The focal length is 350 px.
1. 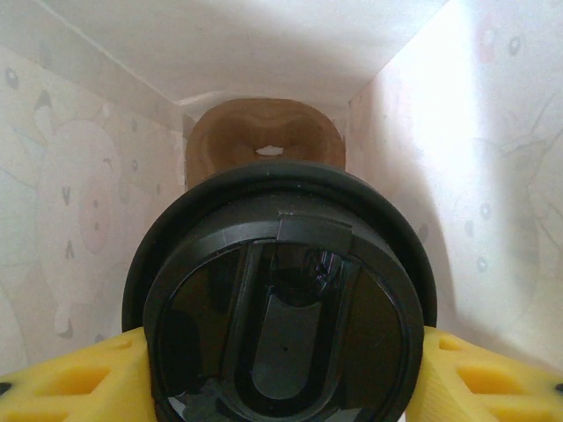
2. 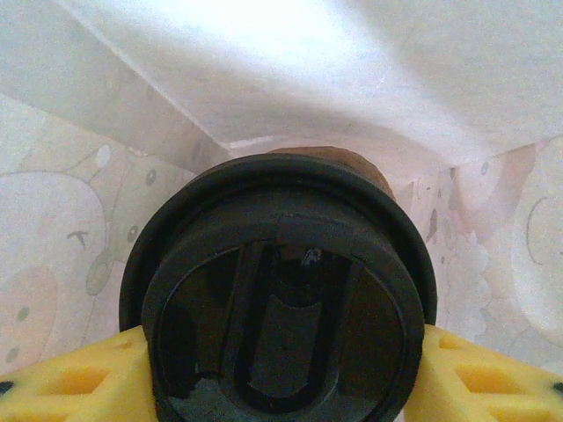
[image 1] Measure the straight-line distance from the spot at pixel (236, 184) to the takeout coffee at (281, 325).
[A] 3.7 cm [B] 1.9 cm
[A]
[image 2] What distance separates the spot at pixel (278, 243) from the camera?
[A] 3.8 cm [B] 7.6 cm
[B]
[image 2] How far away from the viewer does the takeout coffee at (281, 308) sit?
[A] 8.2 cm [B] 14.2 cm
[A]
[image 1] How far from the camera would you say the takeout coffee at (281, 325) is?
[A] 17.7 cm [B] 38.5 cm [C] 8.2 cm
[C]
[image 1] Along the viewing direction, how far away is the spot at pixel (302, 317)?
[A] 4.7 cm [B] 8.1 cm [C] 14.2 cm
[B]
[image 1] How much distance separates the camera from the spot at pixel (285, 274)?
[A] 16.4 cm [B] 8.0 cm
[B]
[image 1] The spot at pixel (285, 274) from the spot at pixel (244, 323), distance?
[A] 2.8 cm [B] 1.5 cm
[B]
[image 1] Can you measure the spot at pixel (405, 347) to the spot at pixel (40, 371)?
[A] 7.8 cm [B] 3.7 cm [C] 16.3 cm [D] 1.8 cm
[A]
